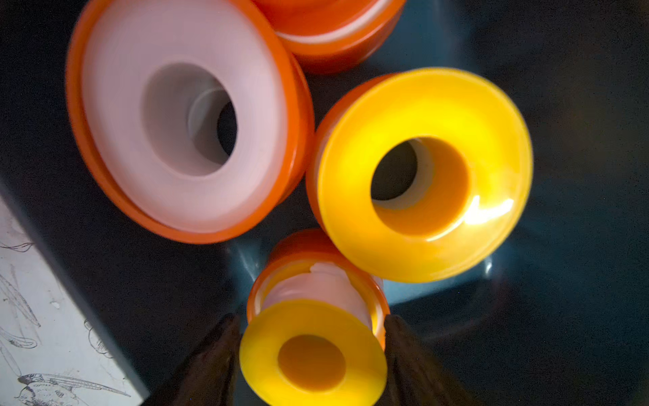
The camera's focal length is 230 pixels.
- Distance of the yellow-flanged spool at pixel 312,355 from the lens?
- 9.2 cm
- Tell me the distance from the camera to the spot at pixel 189,88.
- 7.9 cm
- How far apart are the yellow-flanged spool at pixel 312,355 and the spot at pixel 189,88 in real space, point to point?
- 10.5 cm
- Check which of the spot at pixel 125,311 and the spot at pixel 443,127 is farther from the camera.
- the spot at pixel 125,311
